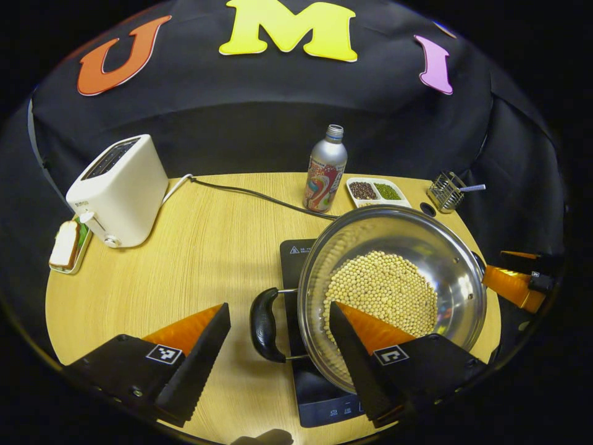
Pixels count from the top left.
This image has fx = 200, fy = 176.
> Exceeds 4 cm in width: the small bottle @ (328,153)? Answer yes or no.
Yes
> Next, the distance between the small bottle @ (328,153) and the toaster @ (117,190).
They're about 34.3 cm apart.
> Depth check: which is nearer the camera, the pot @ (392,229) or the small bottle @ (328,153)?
The pot, I think.
